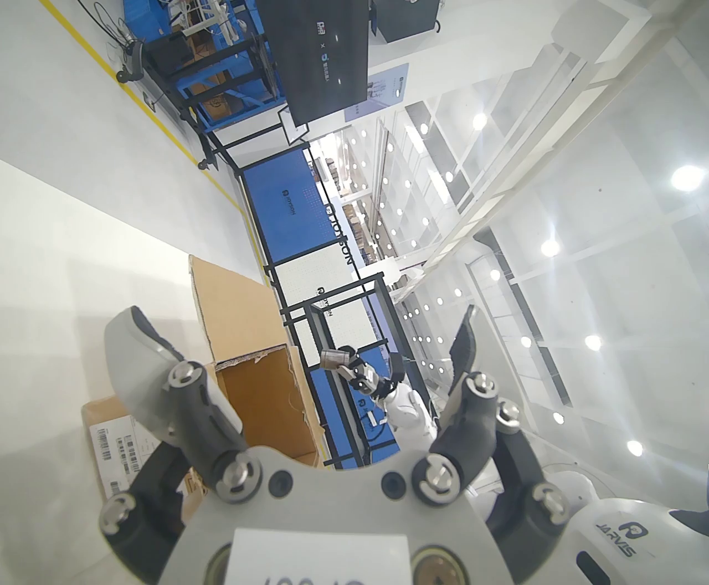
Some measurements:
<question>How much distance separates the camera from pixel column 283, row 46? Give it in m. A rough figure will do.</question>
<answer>approximately 2.0 metres</answer>
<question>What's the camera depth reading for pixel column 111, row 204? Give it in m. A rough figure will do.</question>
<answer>approximately 1.3 metres</answer>
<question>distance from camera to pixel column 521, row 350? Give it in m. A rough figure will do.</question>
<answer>approximately 5.1 metres</answer>
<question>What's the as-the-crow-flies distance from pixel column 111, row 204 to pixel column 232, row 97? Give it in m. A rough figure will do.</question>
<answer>approximately 2.4 metres</answer>
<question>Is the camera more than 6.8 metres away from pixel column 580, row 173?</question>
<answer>no</answer>
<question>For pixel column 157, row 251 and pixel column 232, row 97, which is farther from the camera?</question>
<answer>pixel column 232, row 97</answer>
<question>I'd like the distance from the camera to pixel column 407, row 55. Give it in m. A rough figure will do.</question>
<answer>approximately 3.0 metres</answer>
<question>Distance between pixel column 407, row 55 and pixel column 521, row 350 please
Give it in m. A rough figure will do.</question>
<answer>approximately 5.2 metres</answer>
